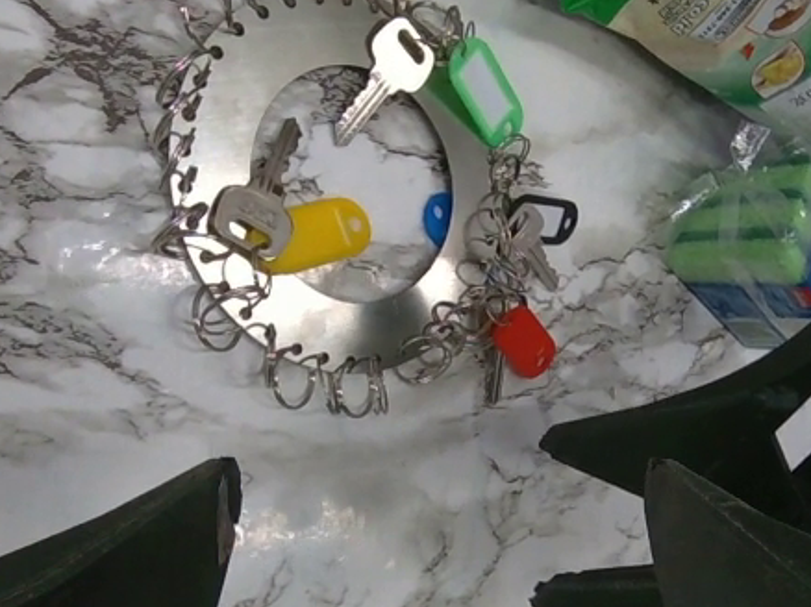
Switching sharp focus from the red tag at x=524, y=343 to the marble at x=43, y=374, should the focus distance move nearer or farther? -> nearer
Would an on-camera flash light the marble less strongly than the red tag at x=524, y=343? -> no
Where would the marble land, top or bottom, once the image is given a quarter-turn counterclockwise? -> bottom
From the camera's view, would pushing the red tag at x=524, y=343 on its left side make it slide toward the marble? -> no
